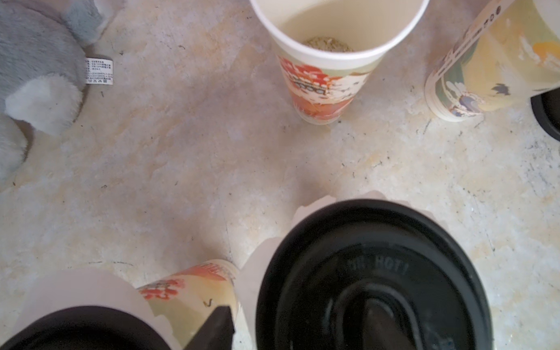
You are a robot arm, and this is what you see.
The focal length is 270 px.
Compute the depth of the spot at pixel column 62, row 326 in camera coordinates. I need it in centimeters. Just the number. 11.4
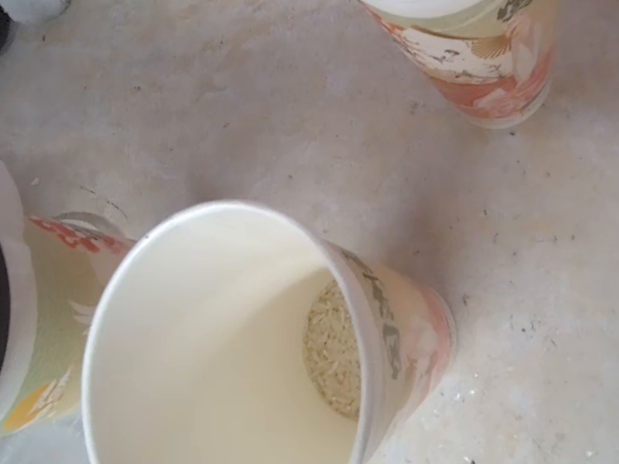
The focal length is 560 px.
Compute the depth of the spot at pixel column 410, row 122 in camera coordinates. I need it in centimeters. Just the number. 31.9
